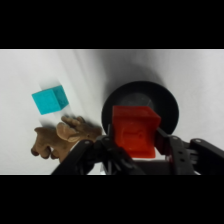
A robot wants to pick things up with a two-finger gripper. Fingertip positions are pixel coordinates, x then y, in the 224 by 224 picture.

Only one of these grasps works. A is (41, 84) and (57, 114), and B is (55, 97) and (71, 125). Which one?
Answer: A

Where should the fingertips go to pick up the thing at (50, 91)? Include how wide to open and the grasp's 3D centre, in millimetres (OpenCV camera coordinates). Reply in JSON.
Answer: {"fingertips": [[46, 83], [59, 113]], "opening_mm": 84, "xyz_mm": [-155, -38, 318]}

